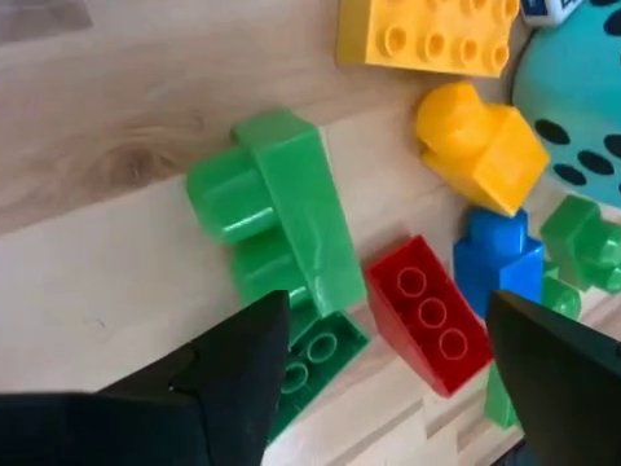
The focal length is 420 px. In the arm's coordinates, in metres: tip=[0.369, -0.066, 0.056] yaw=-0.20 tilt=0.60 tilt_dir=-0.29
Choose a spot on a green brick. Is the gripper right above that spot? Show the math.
Green brick: pixel (280, 212)
Going straight down, the gripper lands at: (330, 263)
Error right in the picture: about -0.015 m
Error up in the picture: about 0.019 m
Picture right, in the arm's axes = (cos(yaw), sin(yaw)) = (cos(-0.20), sin(-0.20)) = (0.980, -0.199)
Picture up, in the arm's axes = (-sin(yaw), cos(yaw)) = (0.199, 0.980)
Move = error right * picture right + error up * picture up = -0.015 * (0.980, -0.199) + 0.019 * (0.199, 0.980) = (-0.011, 0.022) m
Goal = tip + move = (0.369, -0.066) + (-0.011, 0.022) = (0.358, -0.044) m
Distance to move = sqrt((-0.011)^2 + 0.022^2) = 0.025 m
Lined up (within 0.02 m)? 0.025 >= 0.02, so no
